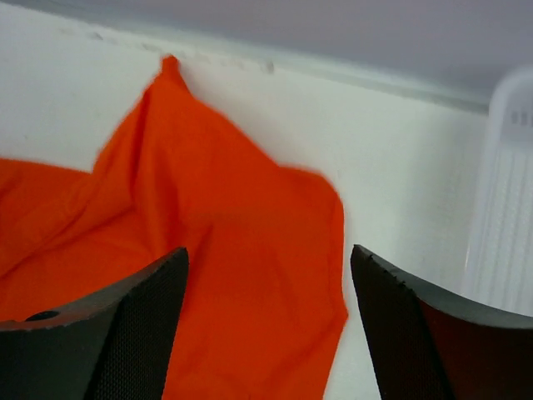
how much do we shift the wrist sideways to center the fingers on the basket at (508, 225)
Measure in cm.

right 28.0cm

